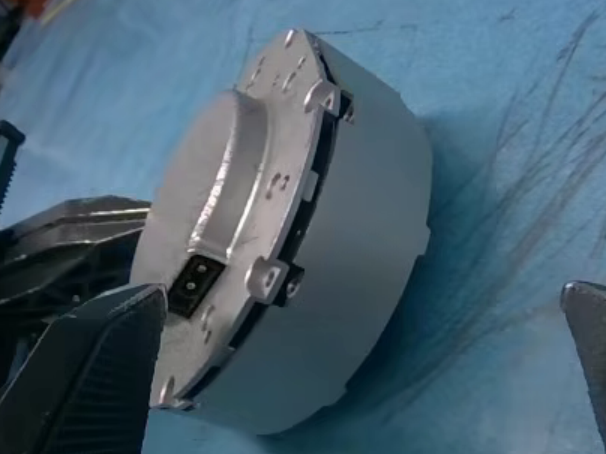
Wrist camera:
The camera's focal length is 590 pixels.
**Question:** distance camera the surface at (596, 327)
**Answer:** 9.6 cm, roughly.

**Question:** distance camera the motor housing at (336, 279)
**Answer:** 11.4 cm, roughly.

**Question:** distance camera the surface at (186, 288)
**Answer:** 12.3 cm, roughly.

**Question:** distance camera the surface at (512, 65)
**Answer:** 15.7 cm, roughly.

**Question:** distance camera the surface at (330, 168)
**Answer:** 11.3 cm, roughly.

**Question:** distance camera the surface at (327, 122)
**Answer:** 11.6 cm, roughly.

